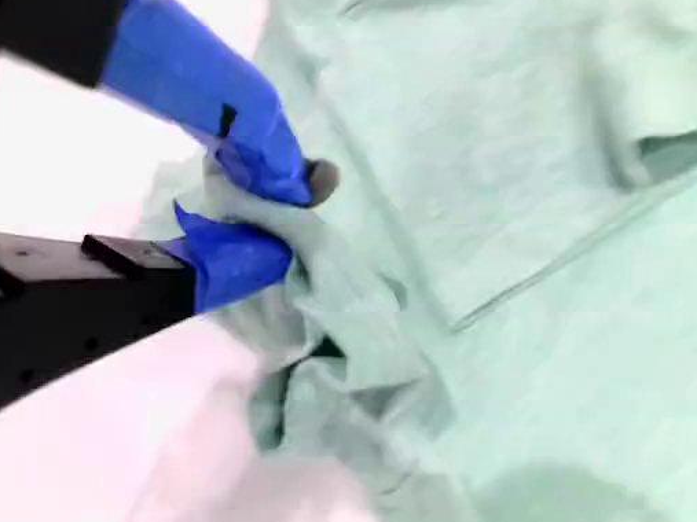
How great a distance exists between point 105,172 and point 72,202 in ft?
0.088

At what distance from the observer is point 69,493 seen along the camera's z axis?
0.252 m

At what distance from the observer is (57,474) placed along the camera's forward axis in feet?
0.847

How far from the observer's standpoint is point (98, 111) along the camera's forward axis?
0.930 ft

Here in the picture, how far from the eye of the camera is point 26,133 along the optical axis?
316 millimetres

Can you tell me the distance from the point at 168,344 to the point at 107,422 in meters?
0.049

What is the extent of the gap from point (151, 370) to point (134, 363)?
0.038ft

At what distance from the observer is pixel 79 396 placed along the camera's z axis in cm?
25.7

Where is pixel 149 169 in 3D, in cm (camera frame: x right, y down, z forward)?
(-8.5, -4.3, 25.3)

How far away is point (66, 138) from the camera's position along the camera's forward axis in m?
0.295

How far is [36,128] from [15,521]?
206 millimetres

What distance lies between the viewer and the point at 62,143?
296 mm

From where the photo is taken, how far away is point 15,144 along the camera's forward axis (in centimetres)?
32.0

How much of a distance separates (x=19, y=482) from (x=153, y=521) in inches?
3.50

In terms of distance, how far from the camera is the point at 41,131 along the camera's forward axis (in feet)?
1.011

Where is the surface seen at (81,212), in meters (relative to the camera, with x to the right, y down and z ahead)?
(-0.123, -0.025, 0.278)

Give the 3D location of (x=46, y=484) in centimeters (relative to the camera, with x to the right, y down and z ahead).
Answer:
(-12.9, 10.5, 26.2)
